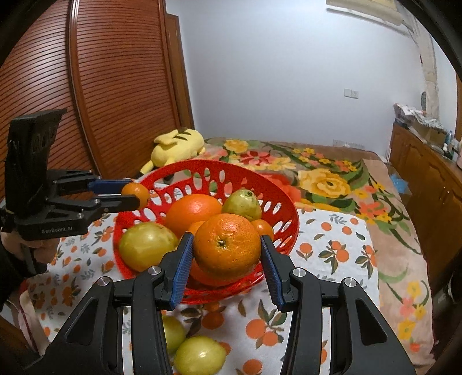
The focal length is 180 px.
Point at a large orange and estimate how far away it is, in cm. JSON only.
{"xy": [227, 241], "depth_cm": 10.5}
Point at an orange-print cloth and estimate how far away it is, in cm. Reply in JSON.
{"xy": [332, 246], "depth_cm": 24.5}
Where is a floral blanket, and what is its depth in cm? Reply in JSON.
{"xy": [345, 180], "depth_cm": 84.5}
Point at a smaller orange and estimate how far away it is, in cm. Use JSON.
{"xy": [137, 189], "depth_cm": 18.4}
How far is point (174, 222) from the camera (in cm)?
24.3
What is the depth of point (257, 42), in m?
1.387
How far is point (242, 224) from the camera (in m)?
0.114
